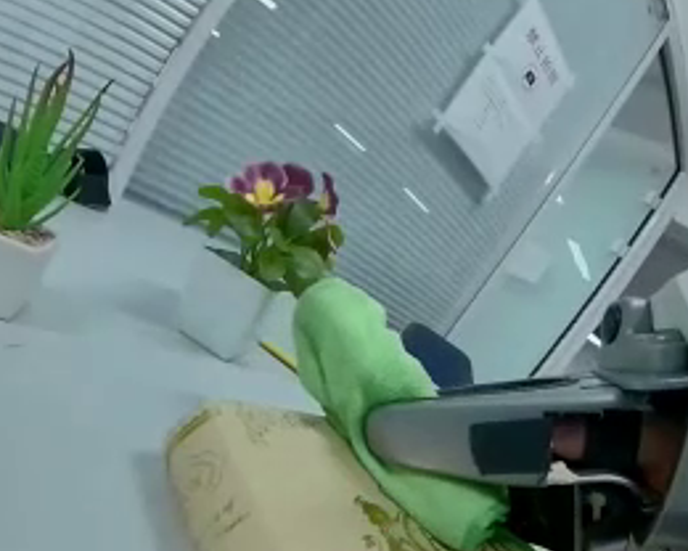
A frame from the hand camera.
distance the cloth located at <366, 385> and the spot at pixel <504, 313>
Best guess: 73.1 inches.
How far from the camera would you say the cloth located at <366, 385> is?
6.6 inches, roughly.
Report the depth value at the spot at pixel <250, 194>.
About 11.0 inches from the camera.
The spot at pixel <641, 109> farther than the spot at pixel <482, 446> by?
Around 58.3 inches deeper.
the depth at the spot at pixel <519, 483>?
That's 4.7 inches.
